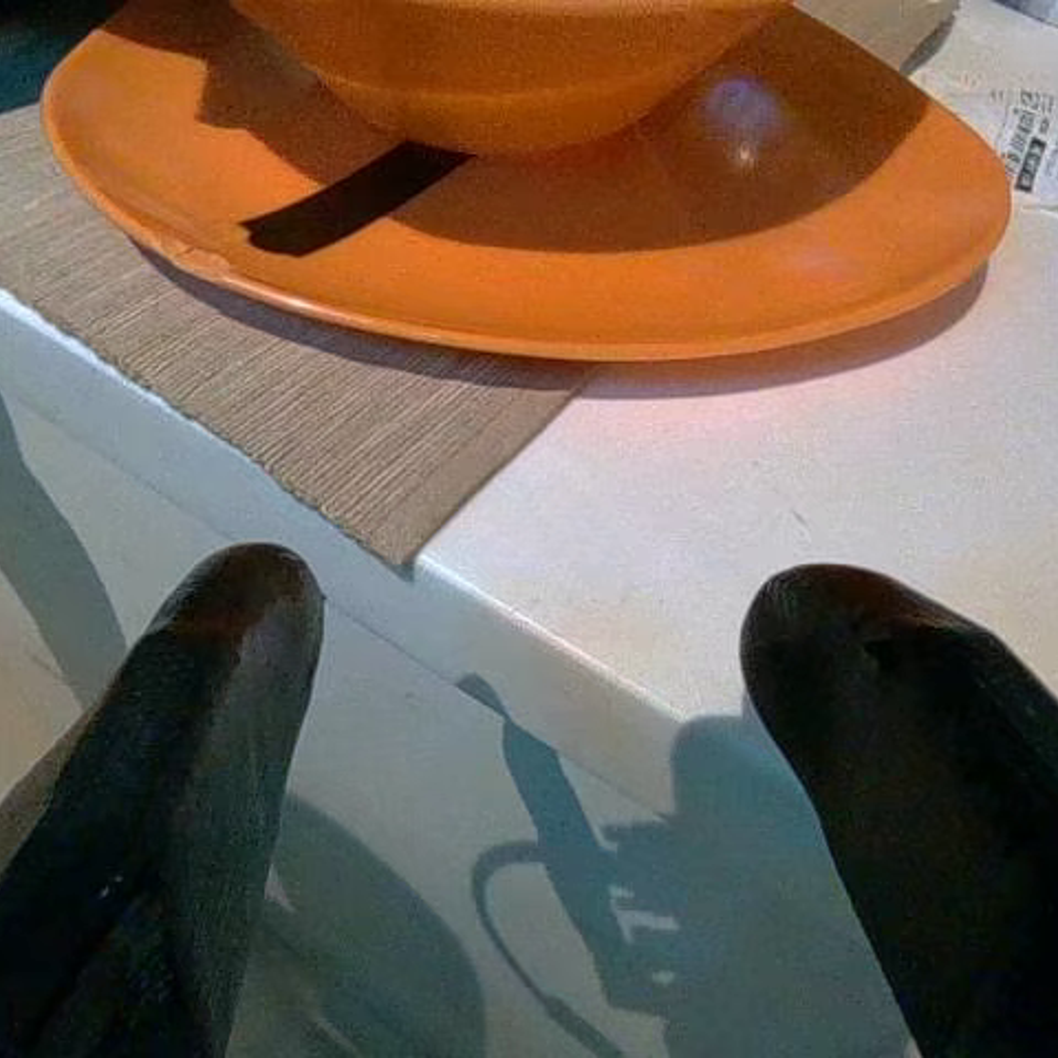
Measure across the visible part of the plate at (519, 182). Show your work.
Actual span ≈ 21.0 cm
Edge pixels: (70, 175), (1009, 190)
Apparent span = √((1009 - 70)² + (190 - 175)²) = 939 px
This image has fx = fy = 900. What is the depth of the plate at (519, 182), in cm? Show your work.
Distance = focal length × actual span / apparent span = 900 × 21.0 / 939 = 20.1 cm
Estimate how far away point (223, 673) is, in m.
0.073
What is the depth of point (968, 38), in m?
0.307
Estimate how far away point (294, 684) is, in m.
0.097
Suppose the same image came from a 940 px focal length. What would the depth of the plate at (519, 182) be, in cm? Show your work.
Distance = focal length × actual span / apparent span = 940 × 21.0 / 939 = 21.0 cm
